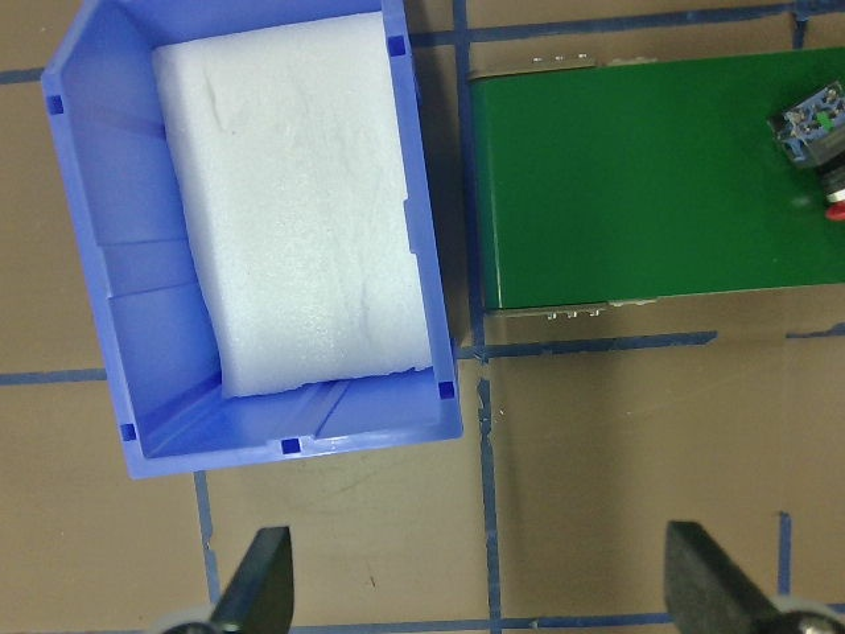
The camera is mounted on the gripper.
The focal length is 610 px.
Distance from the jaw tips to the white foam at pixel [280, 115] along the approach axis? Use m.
0.295 metres along the approach axis.
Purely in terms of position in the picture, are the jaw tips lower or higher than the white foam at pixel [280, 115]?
The jaw tips are lower in the picture.
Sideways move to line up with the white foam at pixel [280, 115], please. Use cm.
For the white foam at pixel [280, 115]: 11.8 centimetres left.
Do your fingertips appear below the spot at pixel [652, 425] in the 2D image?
Yes.
